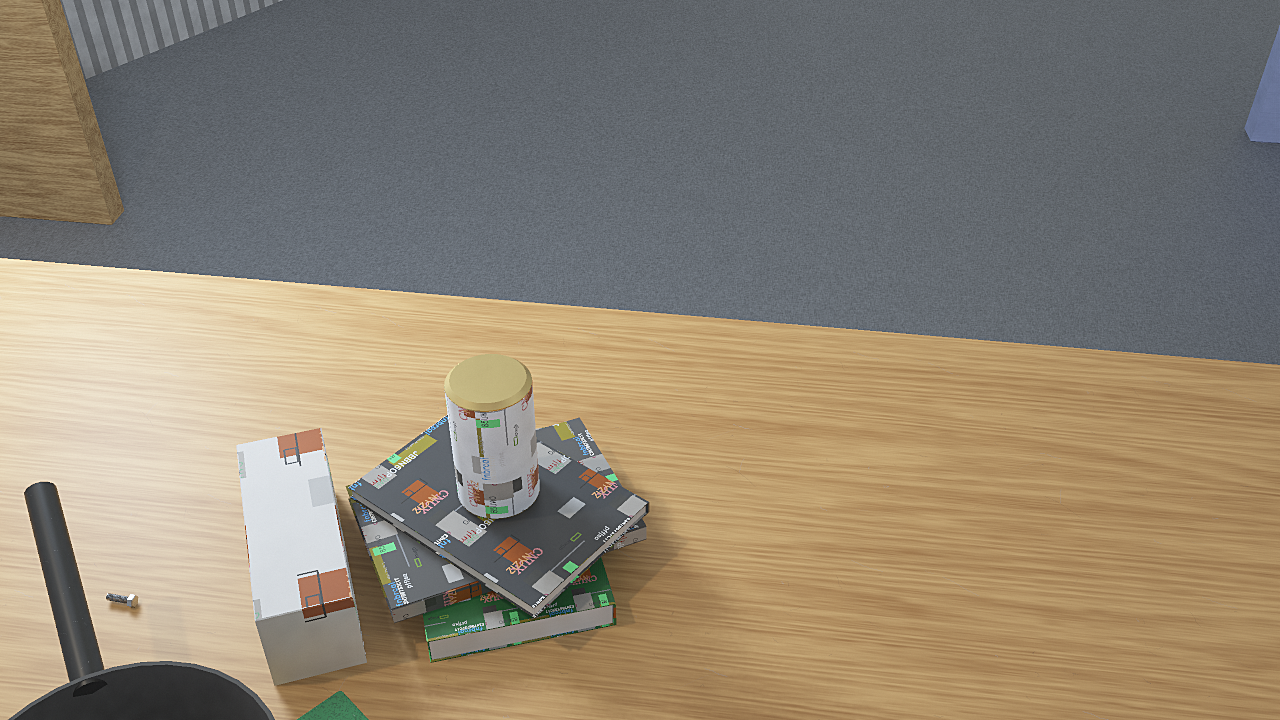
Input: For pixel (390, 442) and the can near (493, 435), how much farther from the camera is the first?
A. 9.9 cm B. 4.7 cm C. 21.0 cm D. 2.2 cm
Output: C
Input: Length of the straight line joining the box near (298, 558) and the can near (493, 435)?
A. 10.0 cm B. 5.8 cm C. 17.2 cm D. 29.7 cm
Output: C
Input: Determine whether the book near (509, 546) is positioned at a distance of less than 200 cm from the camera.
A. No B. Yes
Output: B
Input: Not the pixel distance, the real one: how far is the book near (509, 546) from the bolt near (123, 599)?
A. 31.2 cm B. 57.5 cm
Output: A
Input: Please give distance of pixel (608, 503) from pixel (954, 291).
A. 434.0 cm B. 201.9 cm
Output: B
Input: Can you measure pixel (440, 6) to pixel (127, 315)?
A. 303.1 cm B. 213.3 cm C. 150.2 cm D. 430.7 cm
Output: A
